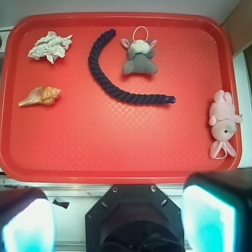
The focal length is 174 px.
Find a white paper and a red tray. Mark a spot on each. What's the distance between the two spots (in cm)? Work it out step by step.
White paper: at (50, 45), depth ≈ 28.7 cm
Red tray: at (117, 157), depth ≈ 29.0 cm
Offset in the image plane ≈ 22.2 cm
Depth offset = 29.0 − 28.7 = 0.3 cm
Straight-line distance = √(offset in the image plane² + depth offset²) = √(22.2² + 0.3²) = 22.2 cm
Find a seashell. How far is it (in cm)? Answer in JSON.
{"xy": [40, 96], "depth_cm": 27.3}
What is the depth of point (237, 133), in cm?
28.9
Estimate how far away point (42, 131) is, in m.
0.289
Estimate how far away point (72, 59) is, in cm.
30.6
